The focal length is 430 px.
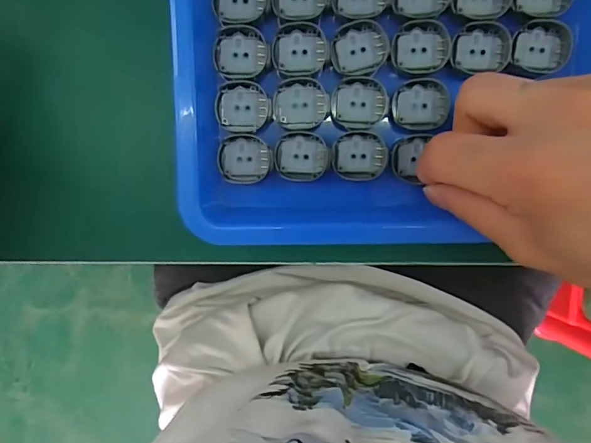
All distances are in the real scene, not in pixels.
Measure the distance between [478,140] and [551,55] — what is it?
3.91 inches

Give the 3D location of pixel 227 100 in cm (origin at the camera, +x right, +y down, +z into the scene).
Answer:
(-3.5, -6.2, 22.2)

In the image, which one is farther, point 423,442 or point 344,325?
point 344,325

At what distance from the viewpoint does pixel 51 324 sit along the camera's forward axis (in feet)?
3.174

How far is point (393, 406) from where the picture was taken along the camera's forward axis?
0.903ft

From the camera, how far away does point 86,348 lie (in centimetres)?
97.2

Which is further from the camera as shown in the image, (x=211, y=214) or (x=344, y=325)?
(x=344, y=325)

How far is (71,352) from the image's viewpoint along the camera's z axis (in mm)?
961

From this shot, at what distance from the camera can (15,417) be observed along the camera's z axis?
971 mm

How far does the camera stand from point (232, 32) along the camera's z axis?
21.7cm

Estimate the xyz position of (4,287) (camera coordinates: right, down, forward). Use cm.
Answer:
(-63.8, 14.5, 94.9)

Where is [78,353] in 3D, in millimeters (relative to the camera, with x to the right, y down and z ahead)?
(-485, 295, 964)

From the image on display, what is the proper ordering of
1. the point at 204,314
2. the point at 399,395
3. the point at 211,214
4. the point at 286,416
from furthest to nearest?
the point at 204,314 → the point at 399,395 → the point at 286,416 → the point at 211,214

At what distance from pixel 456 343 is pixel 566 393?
0.852 metres

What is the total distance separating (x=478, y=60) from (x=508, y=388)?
0.256m

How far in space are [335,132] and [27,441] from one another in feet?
3.691

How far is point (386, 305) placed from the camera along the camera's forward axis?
34.5 centimetres

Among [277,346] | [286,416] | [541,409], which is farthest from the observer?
[541,409]

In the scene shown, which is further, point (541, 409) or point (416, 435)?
point (541, 409)

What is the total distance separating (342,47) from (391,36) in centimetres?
2.5

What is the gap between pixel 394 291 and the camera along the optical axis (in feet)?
1.315

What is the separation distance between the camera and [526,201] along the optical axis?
0.498 feet

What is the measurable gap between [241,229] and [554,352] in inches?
40.52
